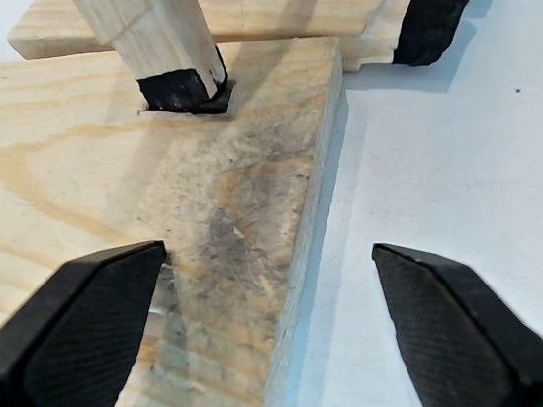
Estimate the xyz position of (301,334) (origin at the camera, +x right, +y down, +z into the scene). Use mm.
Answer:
(11, 47, 104)

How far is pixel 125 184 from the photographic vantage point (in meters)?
0.112

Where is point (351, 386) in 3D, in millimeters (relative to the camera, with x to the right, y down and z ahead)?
(26, 59, 92)

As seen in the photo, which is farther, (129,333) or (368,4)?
(368,4)

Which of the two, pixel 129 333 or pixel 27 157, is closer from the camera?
pixel 129 333

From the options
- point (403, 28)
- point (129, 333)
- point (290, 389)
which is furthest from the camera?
point (403, 28)

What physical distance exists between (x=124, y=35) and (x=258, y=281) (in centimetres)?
9.5

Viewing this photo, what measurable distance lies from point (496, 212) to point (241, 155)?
9.3 cm

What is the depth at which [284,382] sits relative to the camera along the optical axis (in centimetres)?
9.6

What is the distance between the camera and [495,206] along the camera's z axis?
0.363 ft

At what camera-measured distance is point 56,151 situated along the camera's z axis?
5.00 inches

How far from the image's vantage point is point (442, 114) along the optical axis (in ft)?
0.434

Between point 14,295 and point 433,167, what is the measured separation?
0.537 feet

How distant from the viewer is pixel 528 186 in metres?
0.111

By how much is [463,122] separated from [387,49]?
4.4 cm

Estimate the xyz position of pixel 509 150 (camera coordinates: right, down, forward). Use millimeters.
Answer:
(91, -20, 119)

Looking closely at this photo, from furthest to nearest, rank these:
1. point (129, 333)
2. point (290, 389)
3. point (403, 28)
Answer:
point (403, 28), point (290, 389), point (129, 333)

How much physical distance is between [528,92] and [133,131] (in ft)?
0.520

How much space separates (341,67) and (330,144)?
36 millimetres

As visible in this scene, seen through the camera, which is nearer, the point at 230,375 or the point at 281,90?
the point at 230,375

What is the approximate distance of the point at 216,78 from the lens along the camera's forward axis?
11.6cm

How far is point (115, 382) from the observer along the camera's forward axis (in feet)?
0.216

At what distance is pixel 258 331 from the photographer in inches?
3.11
